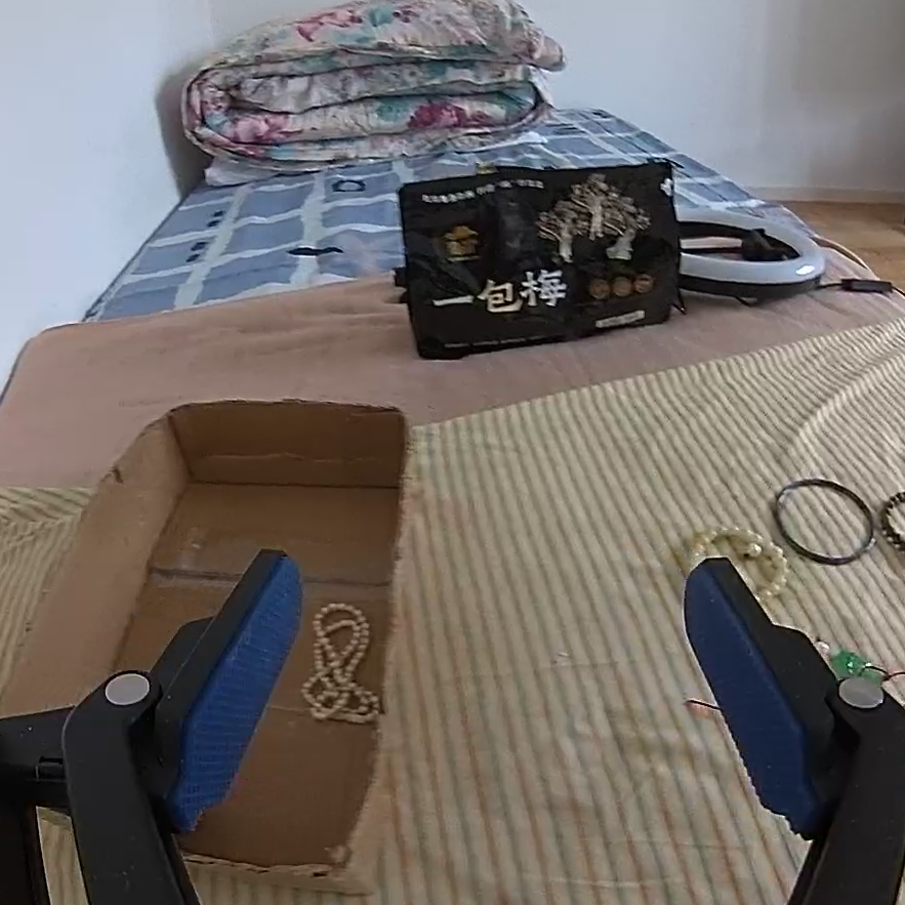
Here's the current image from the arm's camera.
From the striped cloth at (584,864) to the black snack bag at (510,253): what is the 3D move in camera-relative left/right, up/down and forward/back?
(1) left by 21 mm; down by 308 mm; forward by 297 mm
(2) right by 21 mm; up by 308 mm; forward by 297 mm
(3) left by 21 mm; up by 308 mm; forward by 297 mm
(4) right by 21 mm; down by 308 mm; forward by 297 mm
Answer: 3
Does the black snack bag at (510,253) span less than 300 mm in width?
(1) Yes
(2) No
Answer: 1
